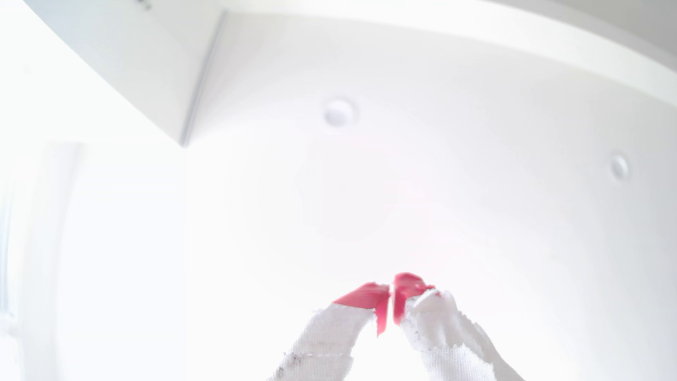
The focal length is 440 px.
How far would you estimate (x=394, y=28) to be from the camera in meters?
0.36

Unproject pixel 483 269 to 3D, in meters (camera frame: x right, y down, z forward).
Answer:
(0.102, 0.056, 0.331)

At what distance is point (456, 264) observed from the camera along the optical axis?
33.1cm

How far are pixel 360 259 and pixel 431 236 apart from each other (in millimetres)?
57

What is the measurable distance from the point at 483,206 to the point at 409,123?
89mm

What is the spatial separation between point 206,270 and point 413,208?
171 millimetres

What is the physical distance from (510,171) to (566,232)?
74 millimetres

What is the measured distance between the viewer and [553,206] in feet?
1.10

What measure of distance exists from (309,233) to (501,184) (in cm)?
15.9

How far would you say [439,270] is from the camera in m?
0.33

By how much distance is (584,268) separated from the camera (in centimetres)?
33.1

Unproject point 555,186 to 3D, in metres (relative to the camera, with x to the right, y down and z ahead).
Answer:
(0.172, -0.011, 0.339)

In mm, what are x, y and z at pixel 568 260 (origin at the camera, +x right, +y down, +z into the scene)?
(183, 53, 332)

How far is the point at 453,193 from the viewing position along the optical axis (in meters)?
0.34

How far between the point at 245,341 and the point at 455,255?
179mm

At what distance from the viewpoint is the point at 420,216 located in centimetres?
33.3

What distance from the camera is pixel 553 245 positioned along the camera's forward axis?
333 millimetres

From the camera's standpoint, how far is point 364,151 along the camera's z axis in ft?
1.11
